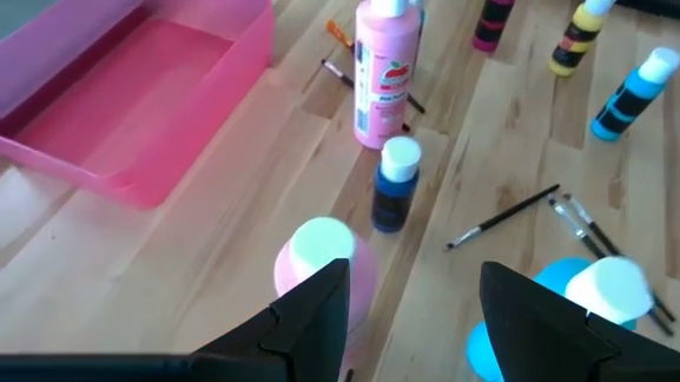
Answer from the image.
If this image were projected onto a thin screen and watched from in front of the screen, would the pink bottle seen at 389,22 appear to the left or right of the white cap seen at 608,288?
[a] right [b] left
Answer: [b] left
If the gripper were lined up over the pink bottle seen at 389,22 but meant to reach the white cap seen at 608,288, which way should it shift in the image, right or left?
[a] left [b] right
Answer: [b] right
